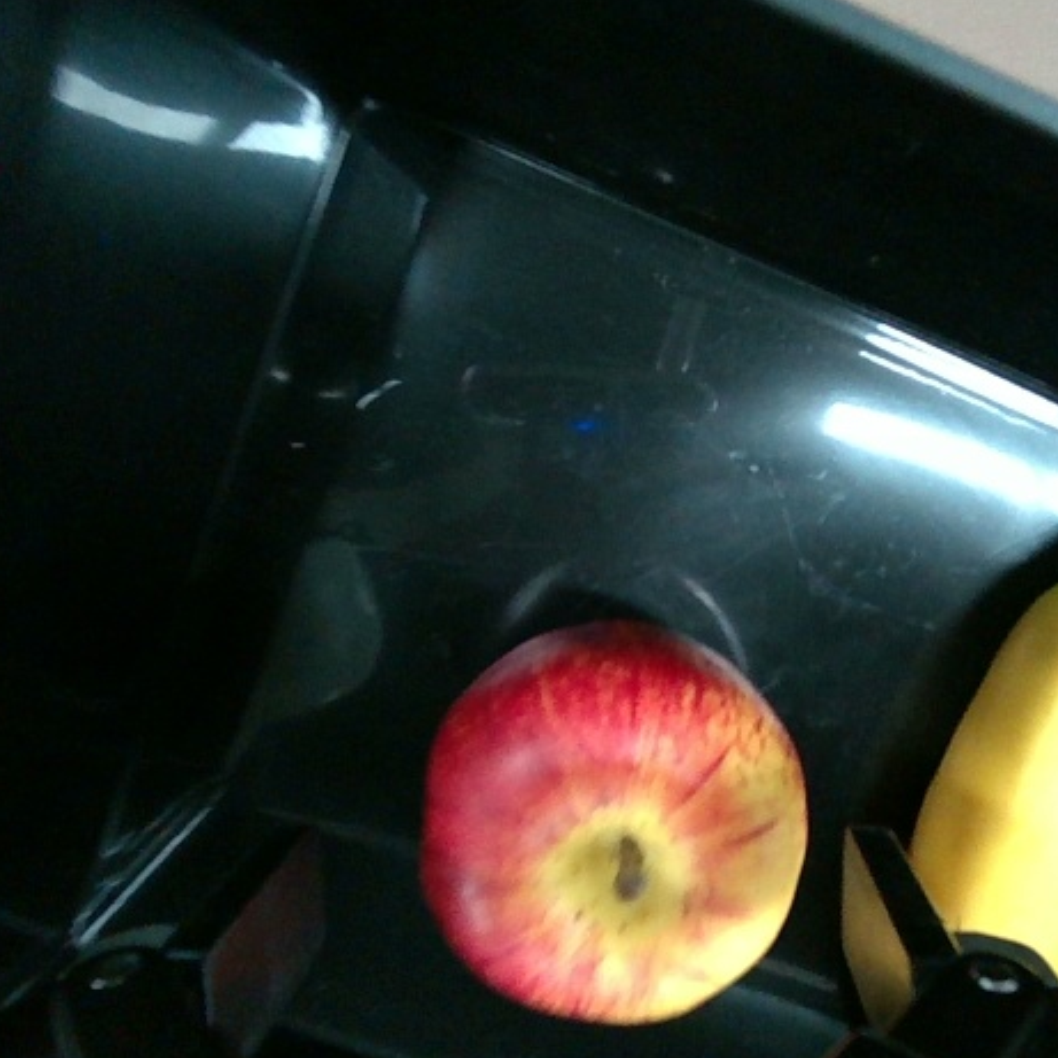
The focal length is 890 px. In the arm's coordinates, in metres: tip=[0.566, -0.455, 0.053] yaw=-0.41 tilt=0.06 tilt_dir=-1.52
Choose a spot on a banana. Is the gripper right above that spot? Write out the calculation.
Banana: pixel (1056, 763)
Where the gripper would land: (582, 878)
Error right in the image ≈ 0.099 m
Error up in the image ≈ 0.010 m
Image right, in the arm's axes = (cos(yaw), sin(yaw)) = (cos(-0.41), sin(-0.41)) = (0.917, -0.399)
Image up, in the arm's axes = (-sin(yaw), cos(yaw)) = (0.399, 0.917)
Move = error right × image right + error up × image up = 0.099 × (0.917, -0.399) + 0.010 × (0.399, 0.917) = (0.095, -0.030) m
Goal = tip + move = (0.566, -0.455) + (0.095, -0.030) = (0.661, -0.485) m
Distance to move = √(0.095² + (-0.030)²) = 0.100 m
Lined up (within 0.02 m)? 0.100 ≥ 0.02, so no
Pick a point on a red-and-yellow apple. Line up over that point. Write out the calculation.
Red-and-yellow apple: pixel (613, 820)
Where the gripper would land: (582, 878)
Error right in the image ≈ 0.007 m
Error up in the image ≈ 0.019 m
Image right, in the arm's axes = (cos(yaw), sin(yaw)) = (cos(-0.41), sin(-0.41)) = (0.917, -0.399)
Image up, in the arm's axes = (-sin(yaw), cos(yaw)) = (0.399, 0.917)
Move = error right × image right + error up × image up = 0.007 × (0.917, -0.399) + 0.019 × (0.399, 0.917) = (0.014, 0.015) m
Goal = tip + move = (0.566, -0.455) + (0.014, 0.015) = (0.580, -0.440) m
Distance to move = √(0.014² + 0.015²) = 0.021 m
Lined up before the move (within 0.02 m)? 0.021 ≥ 0.02, so no
